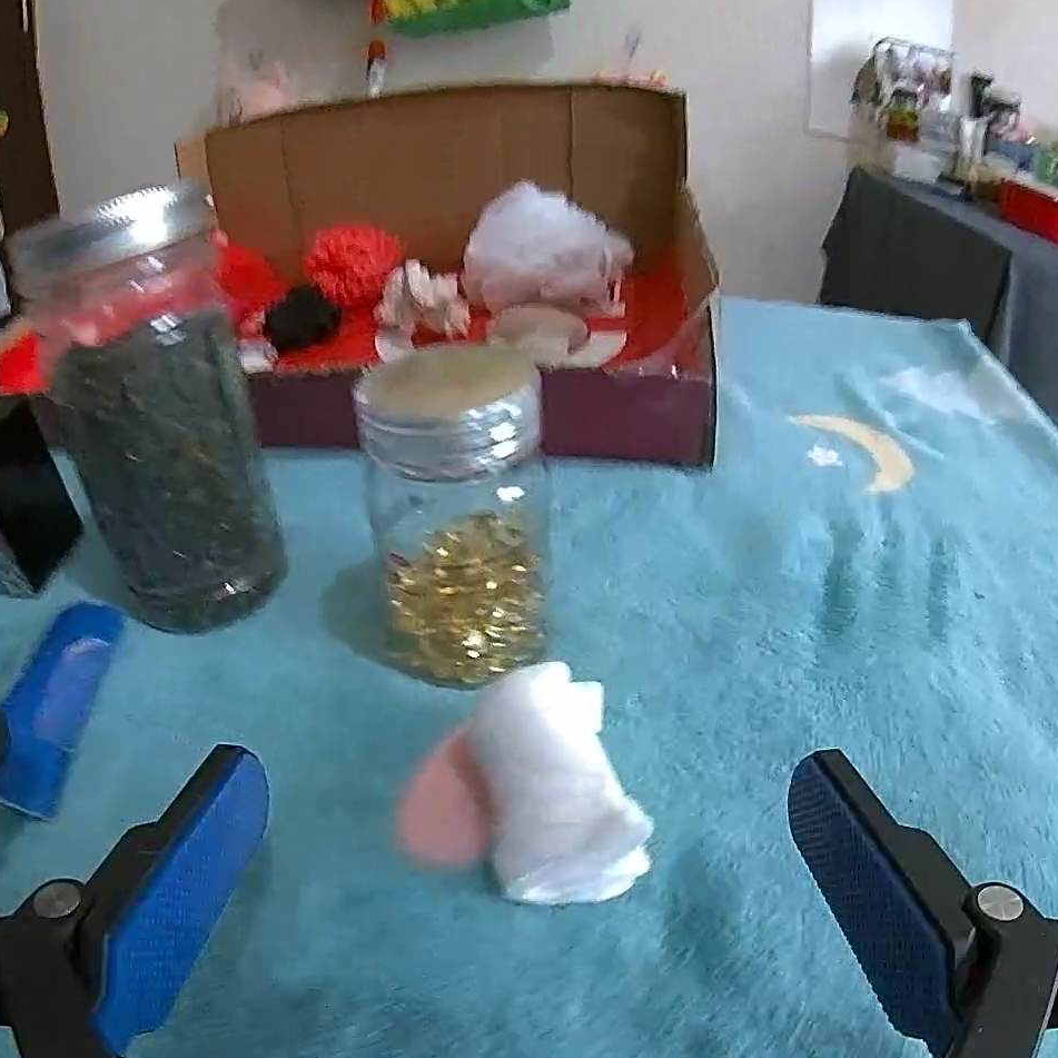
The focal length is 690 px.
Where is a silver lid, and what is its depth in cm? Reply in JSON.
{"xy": [458, 409], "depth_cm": 13.4}
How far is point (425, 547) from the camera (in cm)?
15.5
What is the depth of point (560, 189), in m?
0.418
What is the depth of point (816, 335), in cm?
37.8
